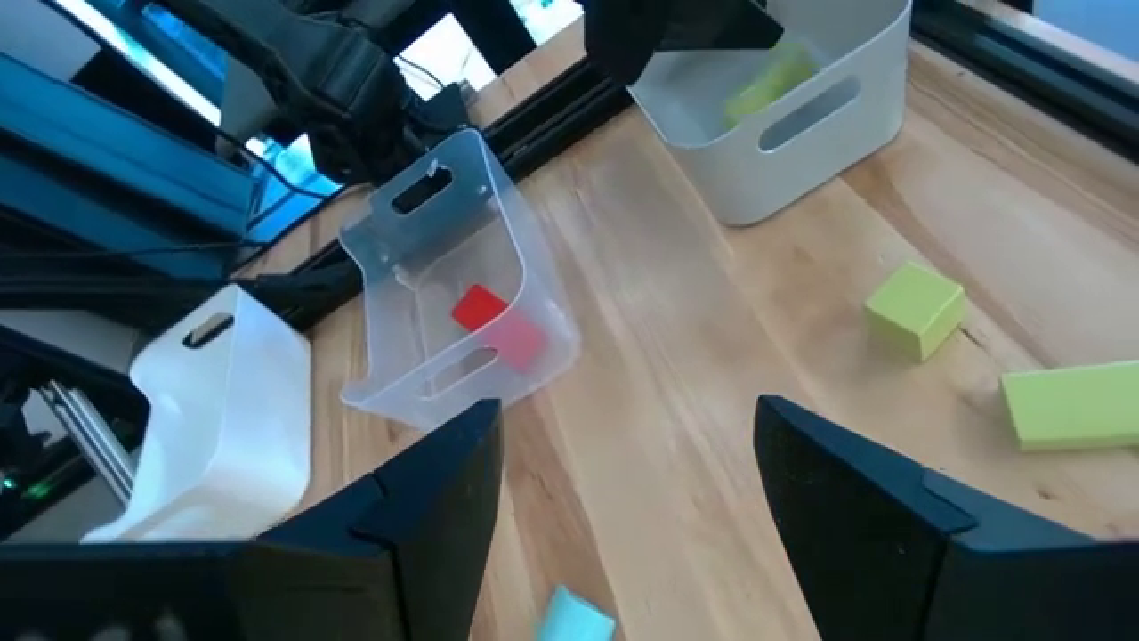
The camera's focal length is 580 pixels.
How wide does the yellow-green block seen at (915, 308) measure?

0.039 m.

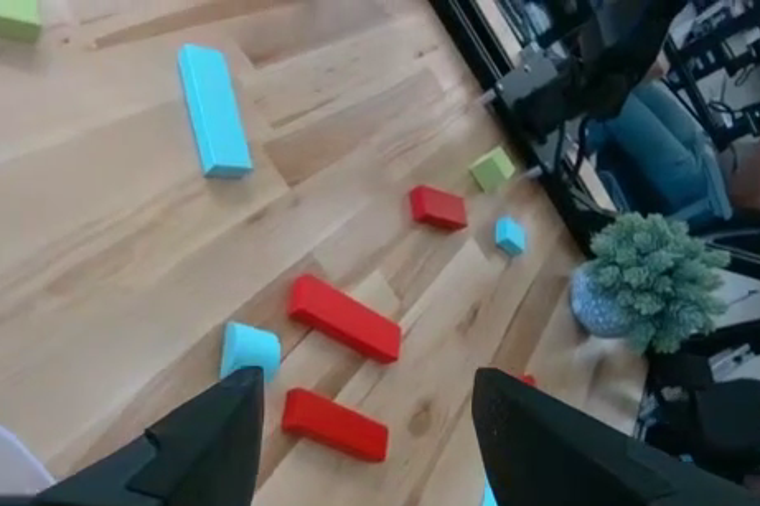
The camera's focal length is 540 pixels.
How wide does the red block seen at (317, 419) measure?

0.025 m.

